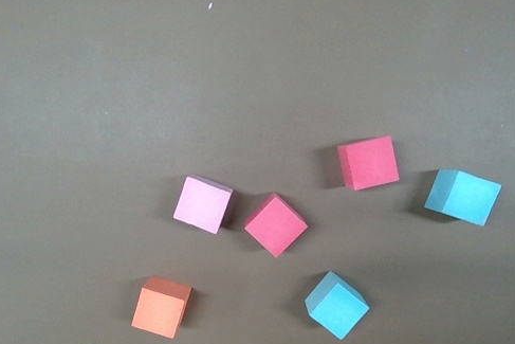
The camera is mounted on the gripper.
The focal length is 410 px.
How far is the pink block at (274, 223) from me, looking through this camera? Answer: ~54 cm
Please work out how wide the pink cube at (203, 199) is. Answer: ~6 cm
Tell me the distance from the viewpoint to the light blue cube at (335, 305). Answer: ~56 cm
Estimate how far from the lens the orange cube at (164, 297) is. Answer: ~57 cm
